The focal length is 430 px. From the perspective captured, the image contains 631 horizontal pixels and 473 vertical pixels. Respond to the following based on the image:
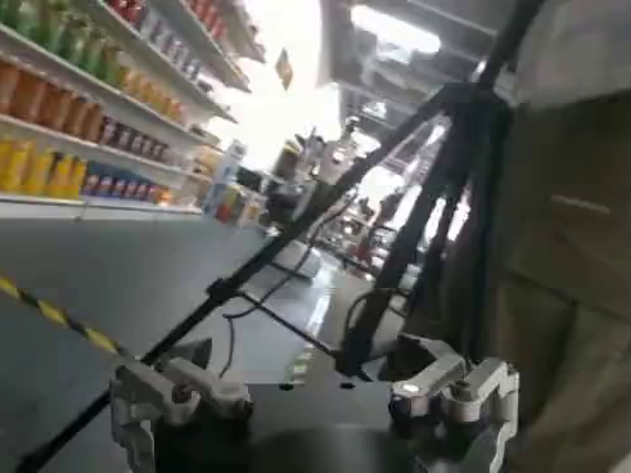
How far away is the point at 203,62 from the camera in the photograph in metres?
3.11

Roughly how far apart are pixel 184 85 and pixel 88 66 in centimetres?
90.9

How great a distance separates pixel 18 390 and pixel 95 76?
5.055 ft

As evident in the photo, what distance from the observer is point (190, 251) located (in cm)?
282.4

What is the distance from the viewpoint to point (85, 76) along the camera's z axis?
184.7 centimetres

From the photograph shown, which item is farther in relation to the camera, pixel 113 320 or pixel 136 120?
pixel 136 120

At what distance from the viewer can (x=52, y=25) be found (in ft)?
5.25

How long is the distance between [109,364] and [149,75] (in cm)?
192.2

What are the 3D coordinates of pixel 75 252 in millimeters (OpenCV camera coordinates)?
(-1057, 71, 1798)

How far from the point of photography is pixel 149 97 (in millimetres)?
2476

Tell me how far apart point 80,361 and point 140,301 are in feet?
1.90

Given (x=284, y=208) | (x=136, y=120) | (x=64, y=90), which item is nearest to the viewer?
(x=64, y=90)

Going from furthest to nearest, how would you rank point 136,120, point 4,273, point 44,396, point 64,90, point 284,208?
1. point 284,208
2. point 136,120
3. point 64,90
4. point 4,273
5. point 44,396

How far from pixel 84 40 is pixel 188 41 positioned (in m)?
1.05

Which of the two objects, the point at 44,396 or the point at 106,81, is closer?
the point at 44,396

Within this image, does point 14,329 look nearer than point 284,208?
Yes

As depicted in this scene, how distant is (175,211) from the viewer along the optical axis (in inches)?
139.21

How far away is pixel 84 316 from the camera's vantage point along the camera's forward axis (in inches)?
52.26

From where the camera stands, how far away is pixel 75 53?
175.4 centimetres

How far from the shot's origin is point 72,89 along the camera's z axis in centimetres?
191.0

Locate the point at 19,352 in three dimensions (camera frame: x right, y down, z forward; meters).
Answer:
(-0.741, 0.291, 1.006)

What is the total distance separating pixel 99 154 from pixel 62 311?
1340mm

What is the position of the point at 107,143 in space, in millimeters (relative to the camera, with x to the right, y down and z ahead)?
(-1177, -525, 2332)
